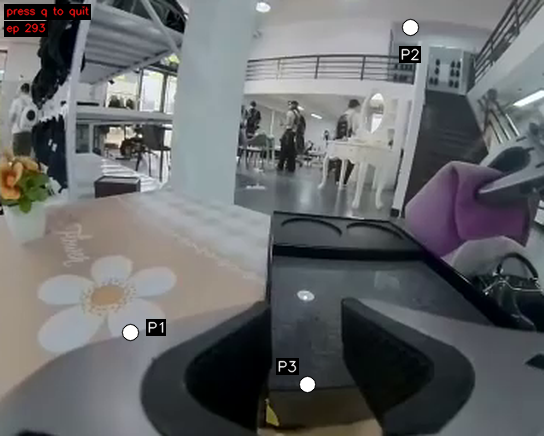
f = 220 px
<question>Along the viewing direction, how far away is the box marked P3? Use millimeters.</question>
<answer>109</answer>
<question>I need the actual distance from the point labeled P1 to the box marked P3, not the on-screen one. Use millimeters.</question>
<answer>182</answer>
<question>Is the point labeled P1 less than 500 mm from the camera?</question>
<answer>yes</answer>
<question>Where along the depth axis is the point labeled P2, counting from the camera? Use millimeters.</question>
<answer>3026</answer>
